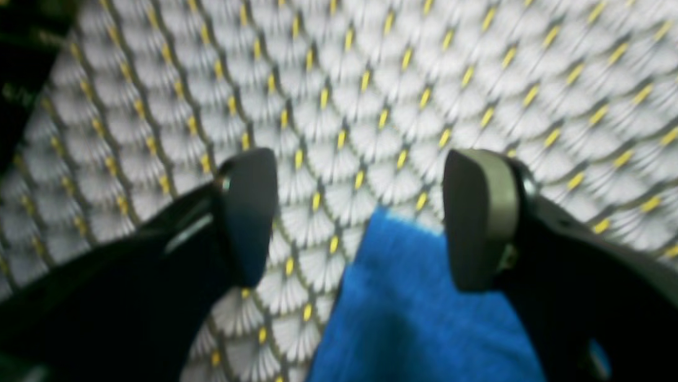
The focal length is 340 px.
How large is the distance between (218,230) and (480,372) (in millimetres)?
157

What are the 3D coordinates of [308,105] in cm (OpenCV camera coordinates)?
(-1.8, -5.4, 21.4)

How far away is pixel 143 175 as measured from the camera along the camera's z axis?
22.4 centimetres

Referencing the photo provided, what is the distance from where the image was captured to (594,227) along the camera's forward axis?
0.176 meters

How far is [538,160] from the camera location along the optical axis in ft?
0.614

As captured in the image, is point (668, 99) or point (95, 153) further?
point (95, 153)

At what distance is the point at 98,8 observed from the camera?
247 mm

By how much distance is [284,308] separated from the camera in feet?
0.645

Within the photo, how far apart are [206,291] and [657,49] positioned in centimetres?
26.9

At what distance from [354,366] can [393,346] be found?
23mm

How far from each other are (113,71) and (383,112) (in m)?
0.186

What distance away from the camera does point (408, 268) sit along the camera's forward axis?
18.3 cm

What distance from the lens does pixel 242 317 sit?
0.199m

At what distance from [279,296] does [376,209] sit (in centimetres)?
7.6

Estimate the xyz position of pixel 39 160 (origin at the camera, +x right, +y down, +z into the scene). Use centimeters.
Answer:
(-19.6, -2.0, 23.4)

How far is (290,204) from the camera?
0.676 ft

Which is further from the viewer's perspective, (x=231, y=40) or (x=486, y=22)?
(x=231, y=40)

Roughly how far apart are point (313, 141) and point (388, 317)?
0.112 metres

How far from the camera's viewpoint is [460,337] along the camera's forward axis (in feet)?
0.570

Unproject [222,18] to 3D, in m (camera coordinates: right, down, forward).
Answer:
(-0.078, -0.117, 0.234)

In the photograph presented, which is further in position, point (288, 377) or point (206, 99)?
point (206, 99)
